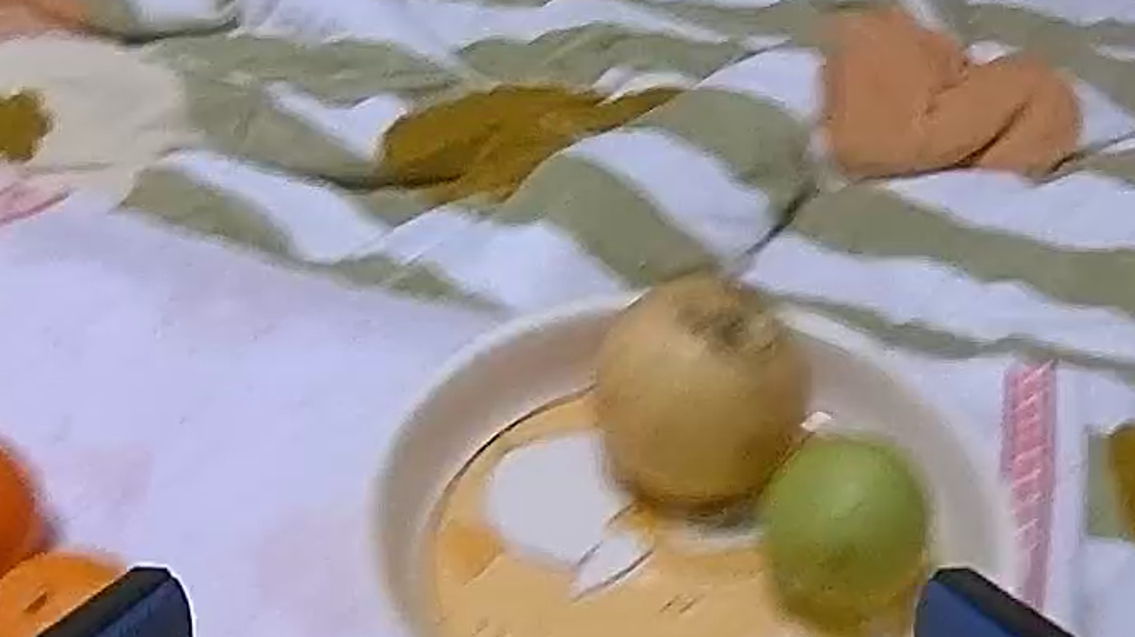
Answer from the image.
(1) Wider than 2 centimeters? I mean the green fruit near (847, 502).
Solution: yes
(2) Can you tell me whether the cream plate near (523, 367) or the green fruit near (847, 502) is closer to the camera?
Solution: Looking at the cream plate near (523, 367) and the green fruit near (847, 502), the camera sits closer to the green fruit.
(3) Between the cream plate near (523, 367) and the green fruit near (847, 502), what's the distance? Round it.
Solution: The vector from the cream plate near (523, 367) to the green fruit near (847, 502) has a length of 13 centimeters.
